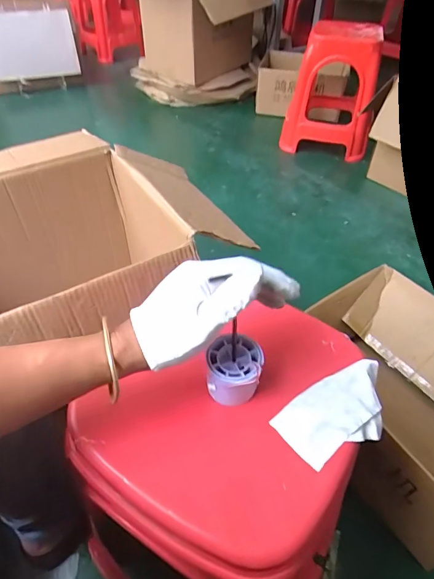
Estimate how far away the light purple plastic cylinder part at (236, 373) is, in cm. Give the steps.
Edge pixels: (231, 334), (231, 406)
True size ≈ 7.2 cm
Size in the image = 406 - 334 = 72 px
Focal length ≈ 390 px
Depth = focal length × true size / size in the image = 390 × 7.2 / 72 = 39.0 cm
